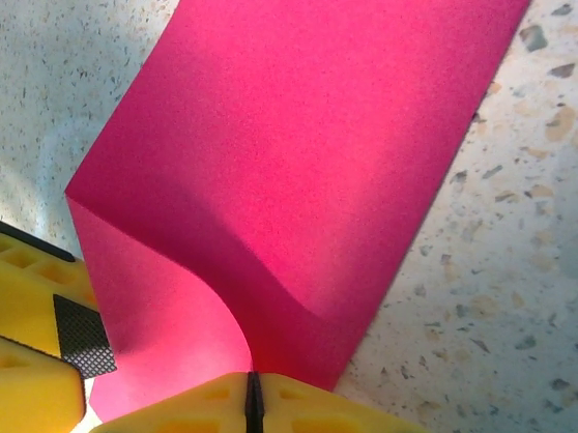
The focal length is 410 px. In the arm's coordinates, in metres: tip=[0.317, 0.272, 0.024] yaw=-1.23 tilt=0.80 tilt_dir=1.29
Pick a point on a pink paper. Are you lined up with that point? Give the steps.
Pink paper: at (254, 189)
Going straight down, the gripper lands at: (287, 376)
Gap right in the picture ≈ -0.008 m
Gap up in the picture ≈ 0.049 m
Picture right, in the arm's axes = (cos(yaw), sin(yaw)) = (cos(-1.23), sin(-1.23)) = (0.334, -0.942)
Picture up, in the arm's axes = (-sin(yaw), cos(yaw)) = (0.942, 0.334)
Move = gap right * picture right + gap up * picture up = -0.008 * (0.334, -0.942) + 0.049 * (0.942, 0.334) = (0.043, 0.024) m
New position = tip + move = (0.317, 0.272) + (0.043, 0.024) = (0.360, 0.296) m
Length of the move = sqrt(0.043^2 + 0.024^2) = 0.049 m
Lined up (within 0.02 m)? 0.049 >= 0.02, so no
